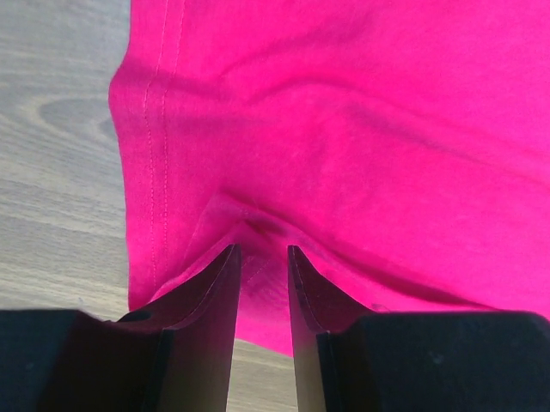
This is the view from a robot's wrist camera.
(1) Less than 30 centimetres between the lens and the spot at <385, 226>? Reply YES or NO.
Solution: YES
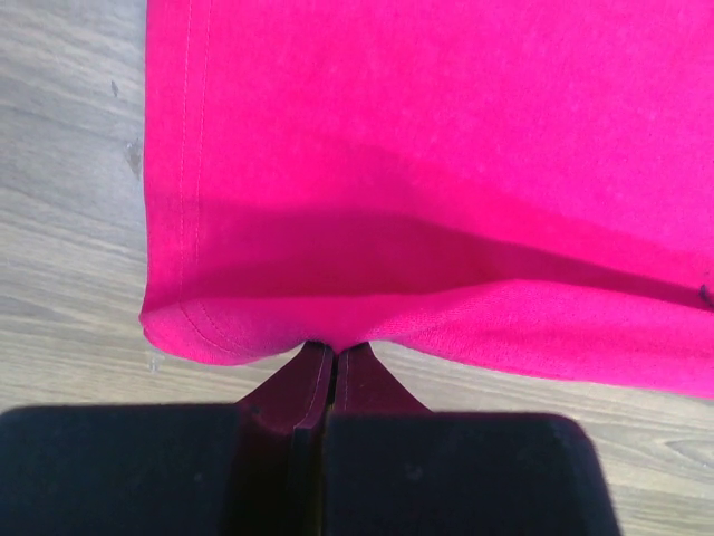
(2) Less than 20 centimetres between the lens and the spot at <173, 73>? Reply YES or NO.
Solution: YES
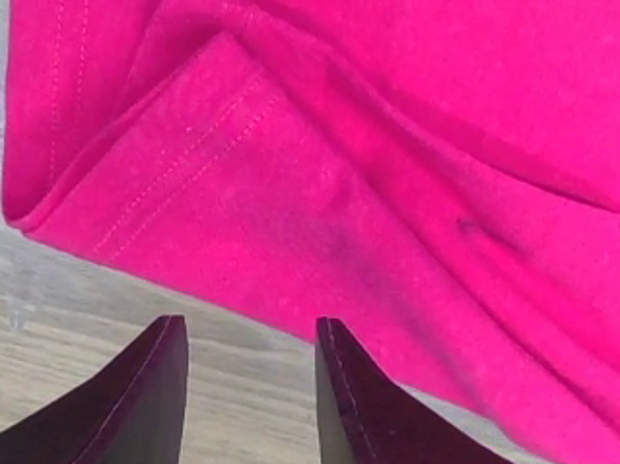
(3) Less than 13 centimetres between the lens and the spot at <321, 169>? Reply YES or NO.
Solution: NO
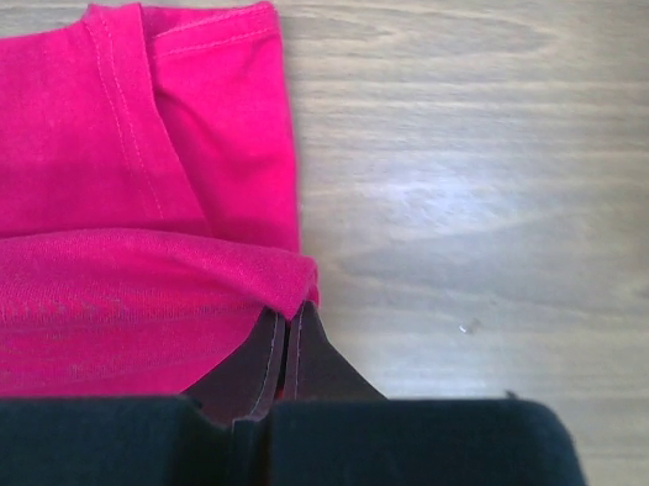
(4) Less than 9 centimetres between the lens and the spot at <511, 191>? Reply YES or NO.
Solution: NO
